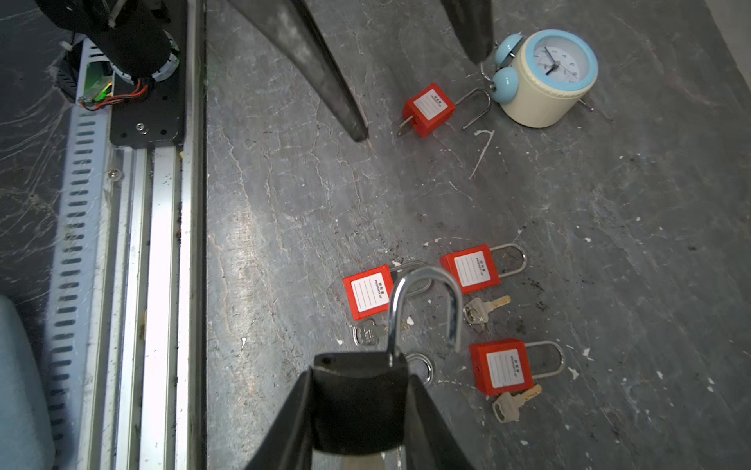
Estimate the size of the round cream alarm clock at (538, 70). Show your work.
True size ≈ 10.0 cm
Endpoints: (506, 38), (573, 105)
Apparent size = sqrt((573 - 506)^2 + (105 - 38)^2) = 95 px
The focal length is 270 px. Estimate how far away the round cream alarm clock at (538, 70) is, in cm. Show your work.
Depth = focal length * true size / apparent size = 270 * 10.0 / 95 = 28.4 cm
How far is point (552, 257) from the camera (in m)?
0.287
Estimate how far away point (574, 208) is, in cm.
30.1
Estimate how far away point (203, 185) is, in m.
0.292
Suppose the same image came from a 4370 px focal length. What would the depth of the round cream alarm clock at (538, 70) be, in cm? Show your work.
Depth = focal length * true size / apparent size = 4370 * 10.0 / 95 = 460.0 cm
